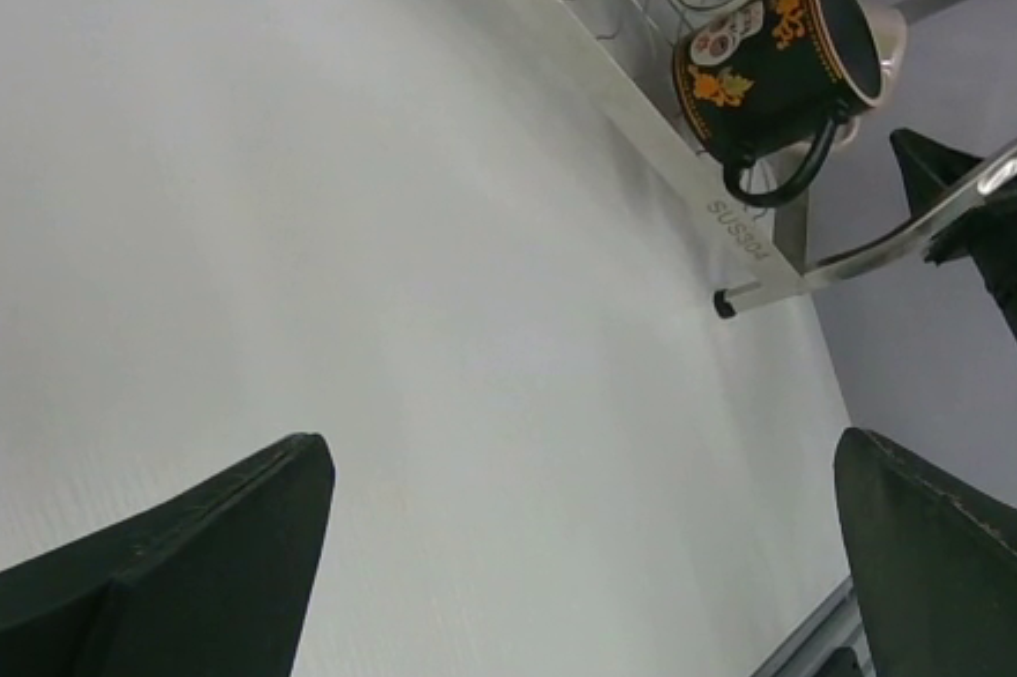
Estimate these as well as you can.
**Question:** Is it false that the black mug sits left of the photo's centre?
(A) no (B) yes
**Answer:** B

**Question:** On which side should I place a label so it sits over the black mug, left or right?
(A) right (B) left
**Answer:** A

